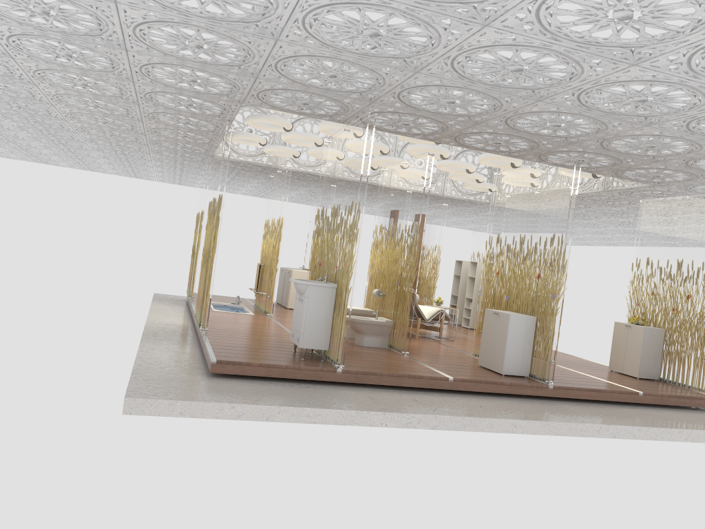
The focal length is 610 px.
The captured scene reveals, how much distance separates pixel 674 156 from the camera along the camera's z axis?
7122mm

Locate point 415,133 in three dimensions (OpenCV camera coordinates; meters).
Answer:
(0.79, -1.64, 7.68)

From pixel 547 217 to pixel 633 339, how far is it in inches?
104

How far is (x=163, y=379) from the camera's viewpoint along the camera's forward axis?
17.8 ft

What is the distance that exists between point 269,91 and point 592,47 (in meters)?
3.46

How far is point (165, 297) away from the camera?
1312 centimetres

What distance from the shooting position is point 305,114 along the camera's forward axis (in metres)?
7.41

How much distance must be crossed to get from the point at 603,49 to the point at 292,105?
3673mm

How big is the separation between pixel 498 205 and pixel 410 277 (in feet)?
5.60

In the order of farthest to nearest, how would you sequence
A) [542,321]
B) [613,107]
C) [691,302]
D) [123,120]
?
1. [123,120]
2. [691,302]
3. [542,321]
4. [613,107]

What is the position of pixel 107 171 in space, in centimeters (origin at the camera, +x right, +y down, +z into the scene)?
(-701, -265, 1749)

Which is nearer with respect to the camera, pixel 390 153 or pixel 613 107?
pixel 613 107

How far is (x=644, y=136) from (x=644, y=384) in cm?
338

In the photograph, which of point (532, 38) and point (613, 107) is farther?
point (613, 107)

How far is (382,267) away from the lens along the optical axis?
8.90 m

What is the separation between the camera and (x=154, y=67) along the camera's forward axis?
6.23m

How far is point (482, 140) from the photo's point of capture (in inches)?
298

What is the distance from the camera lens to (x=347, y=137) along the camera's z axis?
6823mm

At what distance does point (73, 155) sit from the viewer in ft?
47.9

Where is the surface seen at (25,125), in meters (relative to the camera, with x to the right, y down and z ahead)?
(-5.93, -2.51, 11.05)

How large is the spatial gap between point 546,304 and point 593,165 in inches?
92.1

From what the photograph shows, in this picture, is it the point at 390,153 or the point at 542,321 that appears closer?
the point at 542,321

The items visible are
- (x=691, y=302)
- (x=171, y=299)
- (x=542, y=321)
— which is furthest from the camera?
(x=171, y=299)
